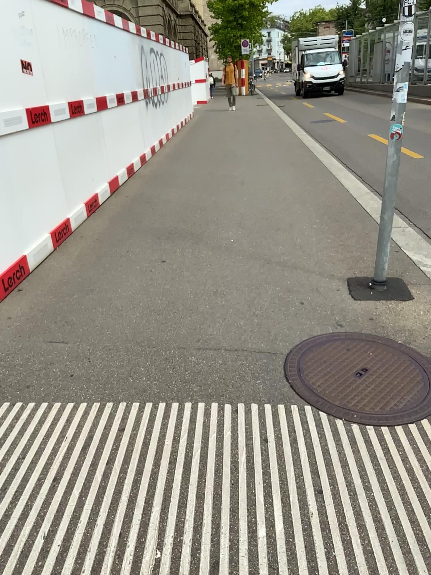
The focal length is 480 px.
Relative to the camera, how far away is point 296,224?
4.46 meters

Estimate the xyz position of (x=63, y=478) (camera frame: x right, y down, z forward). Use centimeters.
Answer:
(-57, 72, 179)

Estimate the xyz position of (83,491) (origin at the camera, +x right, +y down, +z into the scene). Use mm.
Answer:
(-481, 743, 1728)

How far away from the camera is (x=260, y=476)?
1781mm

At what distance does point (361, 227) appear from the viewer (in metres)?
4.34

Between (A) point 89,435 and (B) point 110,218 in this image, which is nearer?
(A) point 89,435

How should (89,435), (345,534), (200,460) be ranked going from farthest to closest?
(89,435) > (200,460) > (345,534)

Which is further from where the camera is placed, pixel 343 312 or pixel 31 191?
pixel 31 191

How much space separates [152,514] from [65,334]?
1.40 metres

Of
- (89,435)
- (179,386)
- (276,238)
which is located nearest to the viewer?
(89,435)

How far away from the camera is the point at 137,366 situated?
247cm

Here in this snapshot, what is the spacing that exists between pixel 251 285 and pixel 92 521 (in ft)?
6.53

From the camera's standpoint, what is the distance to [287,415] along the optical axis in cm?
209

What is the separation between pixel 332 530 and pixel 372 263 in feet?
7.56

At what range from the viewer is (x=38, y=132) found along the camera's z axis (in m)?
3.88

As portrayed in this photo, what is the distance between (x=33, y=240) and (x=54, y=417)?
2002mm

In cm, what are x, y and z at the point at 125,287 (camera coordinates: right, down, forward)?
(-63, 1, 334)

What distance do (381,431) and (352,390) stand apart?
27 cm

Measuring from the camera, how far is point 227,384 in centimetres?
231

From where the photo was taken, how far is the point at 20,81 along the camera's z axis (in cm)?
353

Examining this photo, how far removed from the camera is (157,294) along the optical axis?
3.23 meters

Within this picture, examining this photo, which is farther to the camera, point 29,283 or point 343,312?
point 29,283

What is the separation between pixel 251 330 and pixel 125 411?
3.03ft
